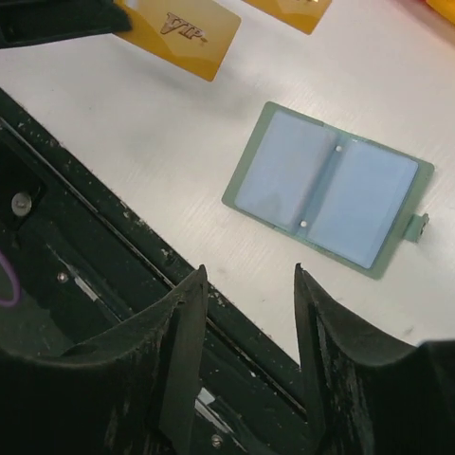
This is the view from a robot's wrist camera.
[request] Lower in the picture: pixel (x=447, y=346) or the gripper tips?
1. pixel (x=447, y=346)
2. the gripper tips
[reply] 1
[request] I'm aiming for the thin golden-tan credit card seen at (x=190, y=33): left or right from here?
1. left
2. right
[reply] 1
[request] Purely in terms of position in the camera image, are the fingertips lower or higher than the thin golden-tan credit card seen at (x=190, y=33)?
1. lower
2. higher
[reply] 1
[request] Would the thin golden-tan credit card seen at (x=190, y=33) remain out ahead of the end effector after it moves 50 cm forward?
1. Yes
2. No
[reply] 2
